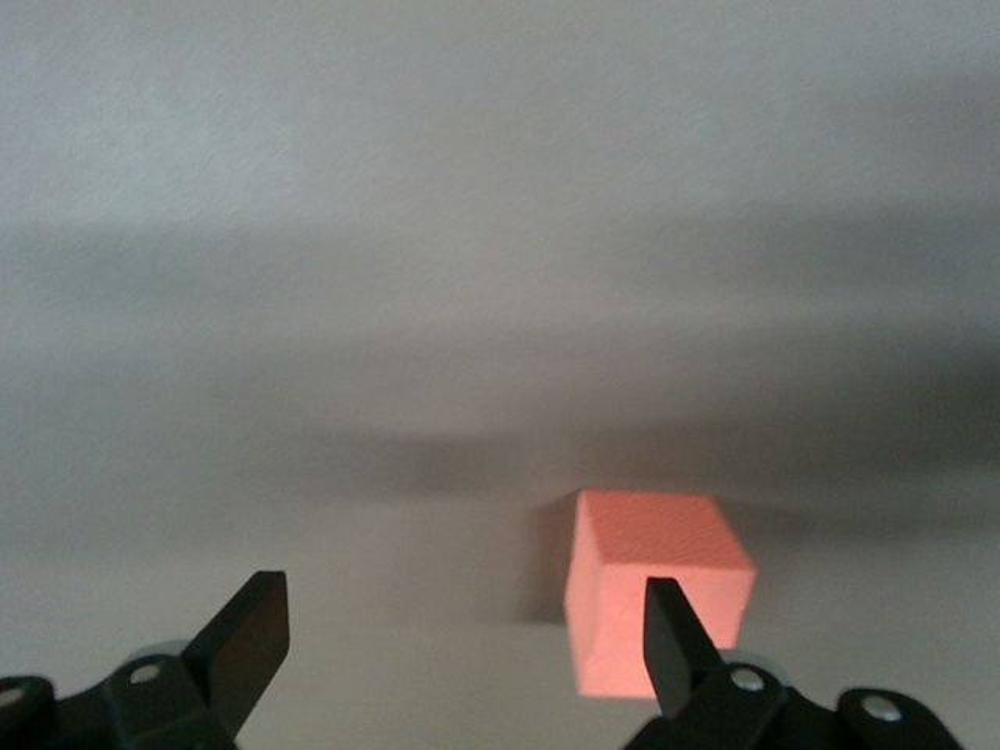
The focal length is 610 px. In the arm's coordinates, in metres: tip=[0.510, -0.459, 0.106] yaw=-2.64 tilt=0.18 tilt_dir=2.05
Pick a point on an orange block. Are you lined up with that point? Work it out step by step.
Orange block: pixel (633, 538)
Going straight down, the gripper lands at: (482, 454)
Gap right in the picture ≈ 0.061 m
Gap up in the picture ≈ -0.021 m
Picture right, in the arm's axes = (cos(yaw), sin(yaw)) = (cos(-2.64), sin(-2.64)) = (-0.877, -0.481)
Picture up, in the arm's axes = (-sin(yaw), cos(yaw)) = (0.481, -0.877)
Move = gap right × picture right + gap up × picture up = 0.061 × (-0.877, -0.481) + (-0.021) × (0.481, -0.877) = (-0.064, -0.011) m
Target = tip + move = (0.510, -0.459) + (-0.064, -0.011) = (0.446, -0.470) m
Length of the move = √((-0.064)² + (-0.011)²) = 0.065 m
Lined up (within 0.02 m)? 0.065 ≥ 0.02, so no
